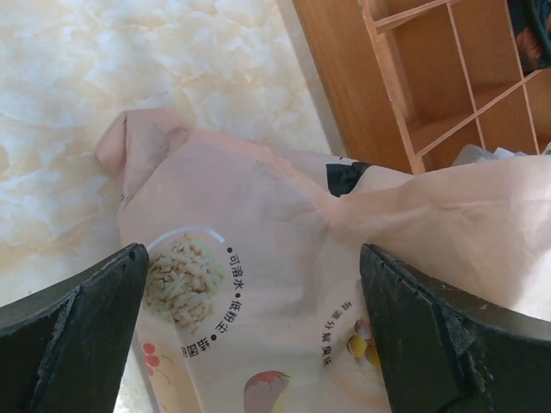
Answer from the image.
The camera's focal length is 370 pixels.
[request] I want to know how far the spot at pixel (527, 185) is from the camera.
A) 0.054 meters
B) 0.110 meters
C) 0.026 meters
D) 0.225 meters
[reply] B
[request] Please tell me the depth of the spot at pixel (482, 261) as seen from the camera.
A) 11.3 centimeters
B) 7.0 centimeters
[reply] A
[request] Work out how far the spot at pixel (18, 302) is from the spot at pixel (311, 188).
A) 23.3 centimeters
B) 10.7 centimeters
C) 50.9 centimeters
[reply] B
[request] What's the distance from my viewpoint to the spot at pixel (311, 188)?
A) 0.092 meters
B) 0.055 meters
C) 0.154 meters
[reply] C
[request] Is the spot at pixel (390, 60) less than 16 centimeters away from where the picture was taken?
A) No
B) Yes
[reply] A
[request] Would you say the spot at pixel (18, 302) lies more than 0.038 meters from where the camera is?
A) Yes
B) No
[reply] A
